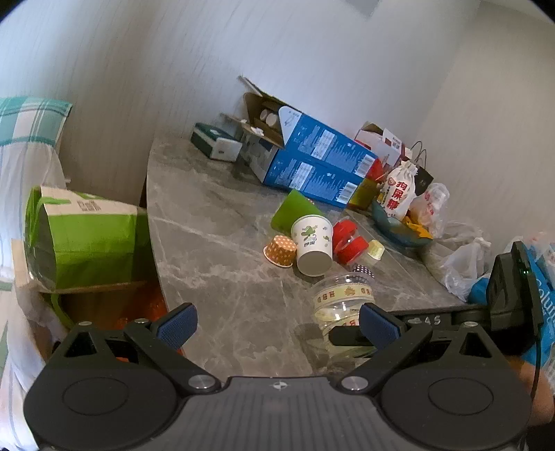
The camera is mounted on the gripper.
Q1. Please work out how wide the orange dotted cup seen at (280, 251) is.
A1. 4.2 centimeters

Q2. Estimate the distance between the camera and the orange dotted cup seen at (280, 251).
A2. 36.2 centimeters

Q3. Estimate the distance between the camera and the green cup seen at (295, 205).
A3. 43.9 centimeters

